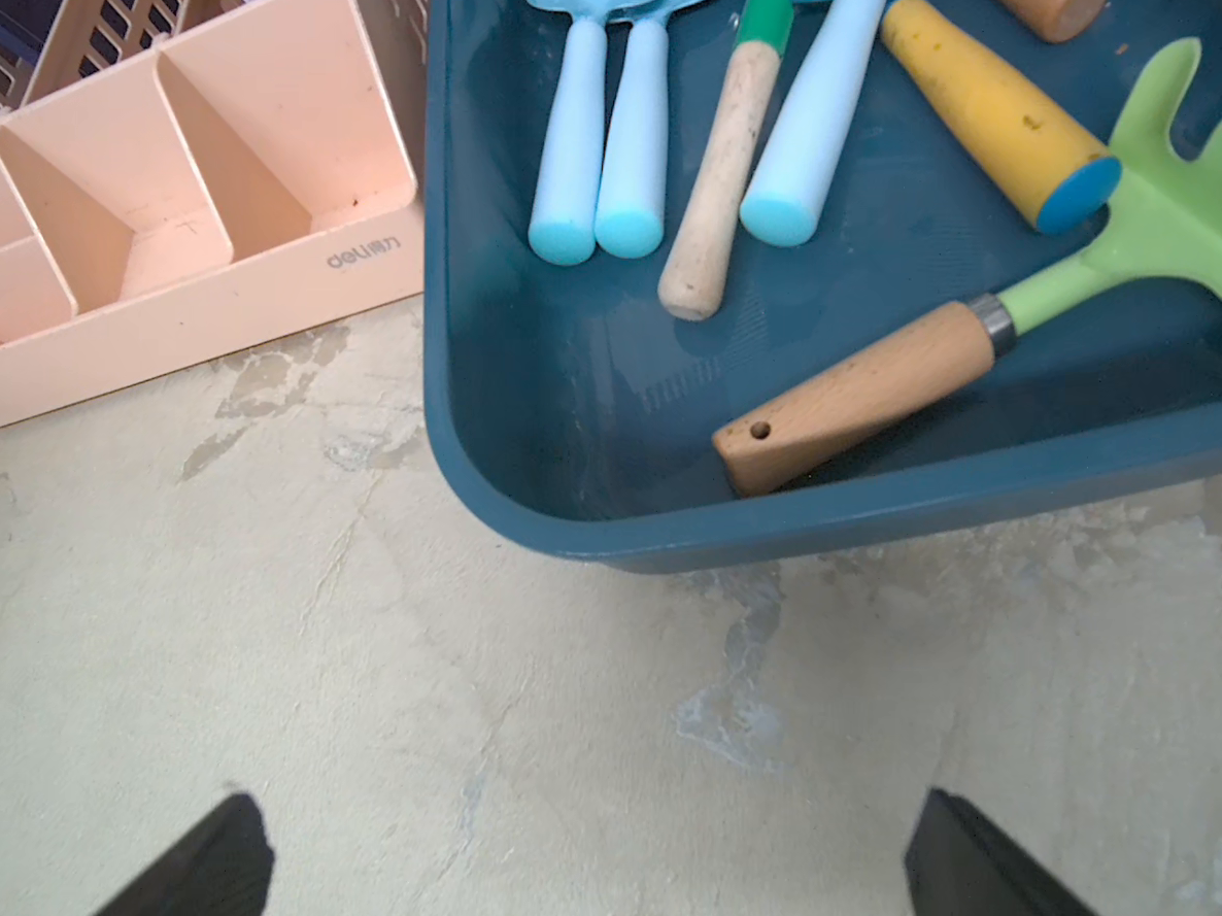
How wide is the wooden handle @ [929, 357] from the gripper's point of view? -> Probably around 2.2 cm.
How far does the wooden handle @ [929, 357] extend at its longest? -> I'd guess 8.0 cm.
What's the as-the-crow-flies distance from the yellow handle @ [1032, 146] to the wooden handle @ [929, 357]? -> About 7.0 cm, straight-line.
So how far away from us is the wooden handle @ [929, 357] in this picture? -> Roughly 19.6 cm.
